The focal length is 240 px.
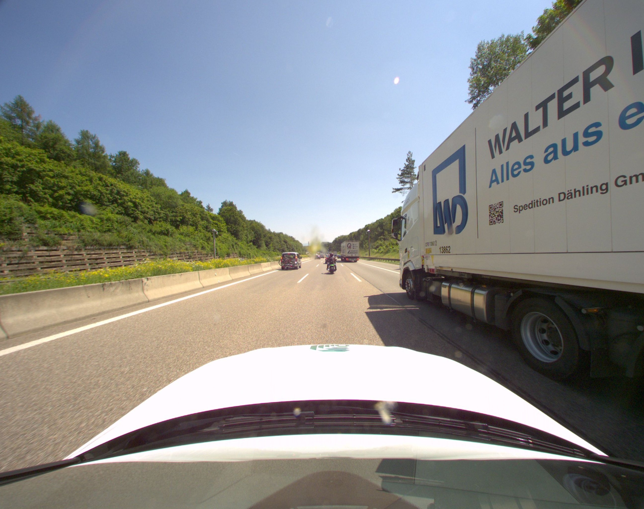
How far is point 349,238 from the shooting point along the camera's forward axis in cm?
4421

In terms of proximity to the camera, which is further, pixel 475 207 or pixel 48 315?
pixel 48 315

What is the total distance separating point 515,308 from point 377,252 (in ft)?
238

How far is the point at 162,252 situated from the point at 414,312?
47465 millimetres

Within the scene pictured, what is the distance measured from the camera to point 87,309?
622 cm

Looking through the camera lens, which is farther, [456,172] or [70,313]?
[70,313]

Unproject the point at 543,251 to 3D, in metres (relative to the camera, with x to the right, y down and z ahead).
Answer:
(2.59, -0.01, 2.88)

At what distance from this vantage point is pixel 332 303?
24.4 ft

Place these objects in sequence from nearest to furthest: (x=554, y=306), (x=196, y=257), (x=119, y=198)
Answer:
1. (x=554, y=306)
2. (x=119, y=198)
3. (x=196, y=257)

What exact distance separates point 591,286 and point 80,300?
31.7 feet

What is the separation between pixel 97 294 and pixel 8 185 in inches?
1424

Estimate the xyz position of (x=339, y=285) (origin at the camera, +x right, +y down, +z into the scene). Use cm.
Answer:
(65, 158, 1184)

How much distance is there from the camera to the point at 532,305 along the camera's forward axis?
3.21 meters

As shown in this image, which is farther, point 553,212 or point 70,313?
point 70,313

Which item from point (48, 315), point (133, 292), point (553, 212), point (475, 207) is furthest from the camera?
point (133, 292)

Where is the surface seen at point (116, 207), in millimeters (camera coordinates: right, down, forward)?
(-34562, -7478, 39730)

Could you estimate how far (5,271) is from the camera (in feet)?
70.9

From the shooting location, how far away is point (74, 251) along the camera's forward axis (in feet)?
91.3

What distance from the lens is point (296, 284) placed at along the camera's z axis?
12704 millimetres

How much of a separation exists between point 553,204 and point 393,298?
565cm

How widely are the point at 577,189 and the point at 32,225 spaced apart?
3948cm

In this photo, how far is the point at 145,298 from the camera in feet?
26.6

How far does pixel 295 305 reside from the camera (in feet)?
24.1
